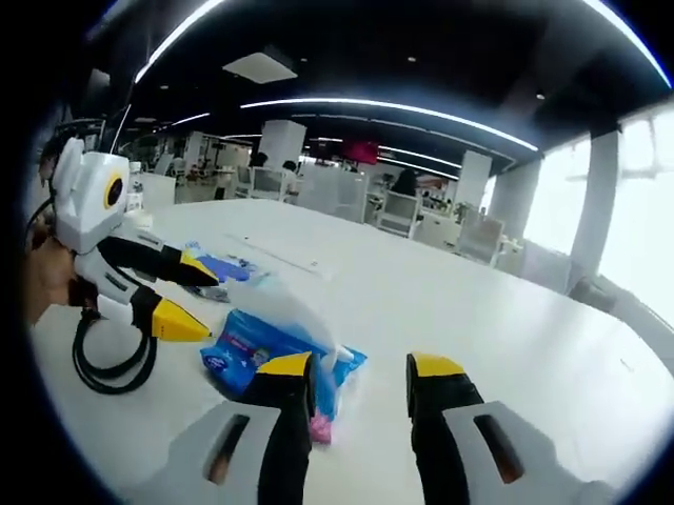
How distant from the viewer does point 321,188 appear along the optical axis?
145.0 centimetres

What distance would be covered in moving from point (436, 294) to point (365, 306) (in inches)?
7.48

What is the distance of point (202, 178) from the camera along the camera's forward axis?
4209 mm

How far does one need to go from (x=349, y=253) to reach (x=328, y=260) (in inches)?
3.58

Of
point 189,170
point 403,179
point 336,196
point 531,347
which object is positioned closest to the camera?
point 531,347

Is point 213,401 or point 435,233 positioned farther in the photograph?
point 435,233

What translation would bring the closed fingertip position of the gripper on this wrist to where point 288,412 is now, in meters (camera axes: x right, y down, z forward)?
(-0.035, -0.002, -0.067)

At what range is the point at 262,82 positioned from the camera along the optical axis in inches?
108.22

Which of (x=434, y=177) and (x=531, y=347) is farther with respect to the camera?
(x=434, y=177)

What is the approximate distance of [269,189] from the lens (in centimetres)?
270.9

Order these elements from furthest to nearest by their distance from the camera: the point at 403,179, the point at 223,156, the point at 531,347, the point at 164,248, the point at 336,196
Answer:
the point at 223,156 > the point at 403,179 > the point at 336,196 > the point at 531,347 > the point at 164,248

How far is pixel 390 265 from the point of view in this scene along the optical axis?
0.564 m

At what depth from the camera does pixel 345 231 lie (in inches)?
31.54

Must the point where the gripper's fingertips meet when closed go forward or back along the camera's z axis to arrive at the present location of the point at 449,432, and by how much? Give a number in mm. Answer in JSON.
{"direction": "back", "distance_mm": 81}

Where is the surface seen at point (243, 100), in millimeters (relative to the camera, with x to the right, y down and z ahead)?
(-2411, -3360, 3492)

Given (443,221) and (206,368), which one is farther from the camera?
(443,221)

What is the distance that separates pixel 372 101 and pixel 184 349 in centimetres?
424.6

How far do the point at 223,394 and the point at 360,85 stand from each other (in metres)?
4.098

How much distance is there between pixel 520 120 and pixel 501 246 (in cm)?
238.5

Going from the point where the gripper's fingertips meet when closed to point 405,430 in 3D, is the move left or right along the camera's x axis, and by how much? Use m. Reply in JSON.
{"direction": "right", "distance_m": 0.034}

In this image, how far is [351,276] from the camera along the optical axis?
0.451m

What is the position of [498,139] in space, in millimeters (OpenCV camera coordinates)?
(3032, -2504, 3587)

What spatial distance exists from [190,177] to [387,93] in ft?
15.077

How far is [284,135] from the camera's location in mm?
4149

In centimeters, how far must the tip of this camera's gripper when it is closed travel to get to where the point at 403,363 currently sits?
14.7

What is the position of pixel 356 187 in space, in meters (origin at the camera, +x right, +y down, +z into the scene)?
(0.003, -0.474, 1.493)

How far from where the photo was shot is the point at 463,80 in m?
2.159
